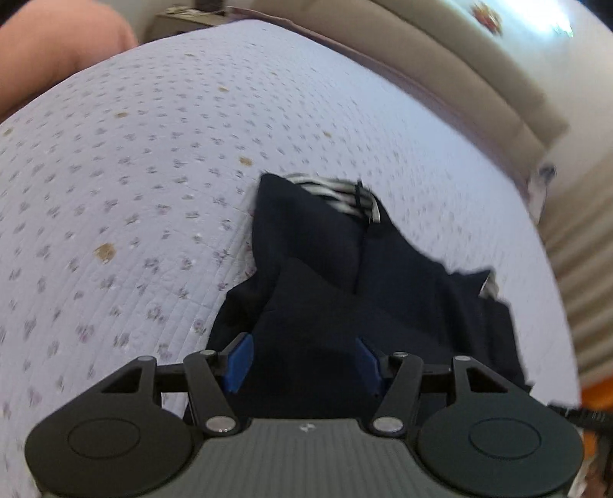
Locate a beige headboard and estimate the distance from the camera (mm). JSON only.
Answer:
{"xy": [459, 69], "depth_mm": 1013}

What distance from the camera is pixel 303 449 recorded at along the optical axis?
0.178ft

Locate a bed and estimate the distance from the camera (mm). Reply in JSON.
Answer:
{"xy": [134, 172], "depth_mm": 284}

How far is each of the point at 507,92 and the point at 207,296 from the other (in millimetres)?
1700

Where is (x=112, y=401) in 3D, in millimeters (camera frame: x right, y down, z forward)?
(-56, 38, 61)

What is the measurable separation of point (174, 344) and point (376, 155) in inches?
21.41

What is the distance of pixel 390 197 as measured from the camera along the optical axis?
504 millimetres

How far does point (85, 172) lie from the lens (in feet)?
0.80

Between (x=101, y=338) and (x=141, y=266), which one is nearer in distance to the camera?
(x=101, y=338)

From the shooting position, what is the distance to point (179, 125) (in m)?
0.36

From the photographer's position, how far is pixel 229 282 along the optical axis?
0.28 metres

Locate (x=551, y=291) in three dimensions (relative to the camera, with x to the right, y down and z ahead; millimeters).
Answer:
(919, 88, 778)

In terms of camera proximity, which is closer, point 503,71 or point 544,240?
point 503,71

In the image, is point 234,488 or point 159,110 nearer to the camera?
point 234,488

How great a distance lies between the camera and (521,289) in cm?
61.8

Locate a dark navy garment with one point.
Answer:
[345,276]

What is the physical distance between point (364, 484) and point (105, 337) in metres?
0.23

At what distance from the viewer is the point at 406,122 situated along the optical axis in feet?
2.71

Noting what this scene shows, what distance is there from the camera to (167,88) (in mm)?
396

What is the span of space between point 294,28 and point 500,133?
1221 mm
